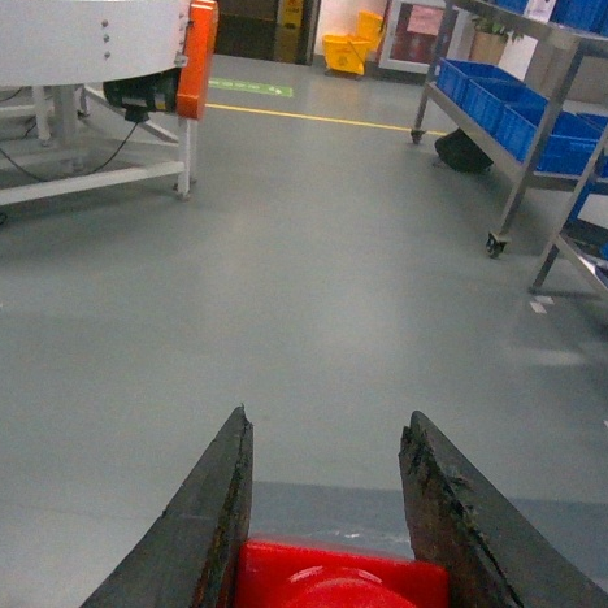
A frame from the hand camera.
Q: Depth of the red block at 338,576 from the viewer in cm? A rough figure will do.
A: ~7 cm
